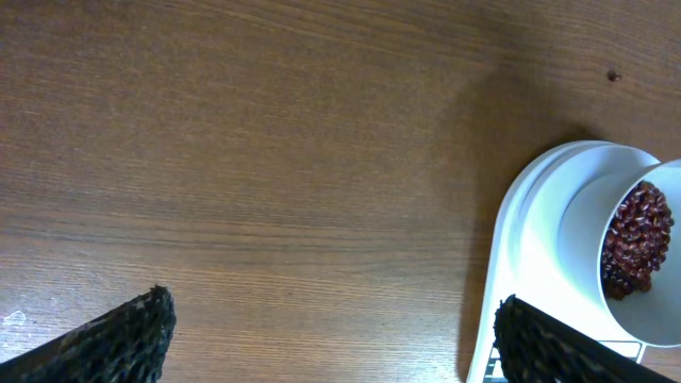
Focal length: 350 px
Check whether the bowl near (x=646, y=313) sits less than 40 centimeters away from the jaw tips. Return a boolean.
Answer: True
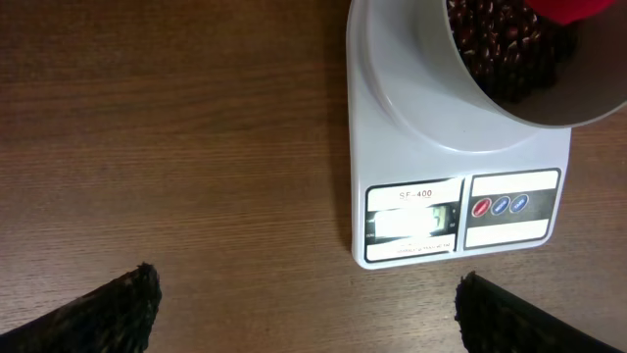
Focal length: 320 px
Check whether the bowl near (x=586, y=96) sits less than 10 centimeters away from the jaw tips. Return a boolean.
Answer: False
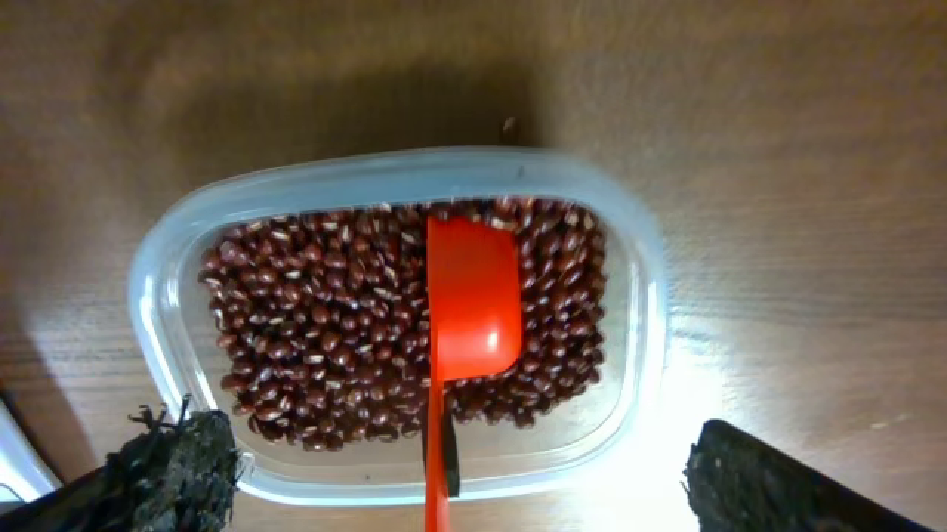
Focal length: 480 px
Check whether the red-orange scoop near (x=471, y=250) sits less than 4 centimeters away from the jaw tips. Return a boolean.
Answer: False
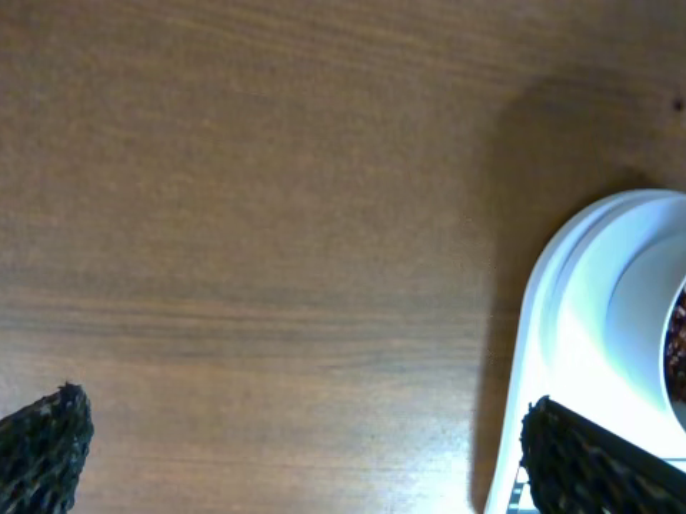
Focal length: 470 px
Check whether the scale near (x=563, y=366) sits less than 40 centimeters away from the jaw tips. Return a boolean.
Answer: True
